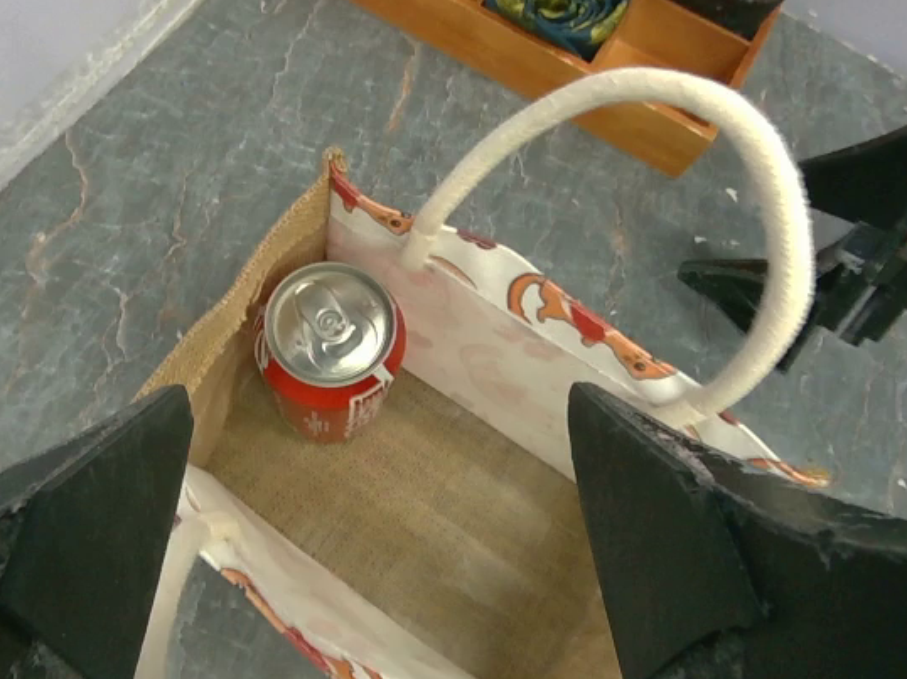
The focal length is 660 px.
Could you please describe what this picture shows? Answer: A red and silver drink can stands in the corner of an open fabric bag with cream rope handles, on a grey-green marbled surface, with dark gripper fingers at the edges and a wooden tray behind.
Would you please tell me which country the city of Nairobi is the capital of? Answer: Kenya
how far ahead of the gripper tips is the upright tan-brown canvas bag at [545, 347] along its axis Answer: 7.8 centimetres along the approach axis.
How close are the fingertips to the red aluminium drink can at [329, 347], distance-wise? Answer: It's 11.8 centimetres.
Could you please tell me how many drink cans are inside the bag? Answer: One can
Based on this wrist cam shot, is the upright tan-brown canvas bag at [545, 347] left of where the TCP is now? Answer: No
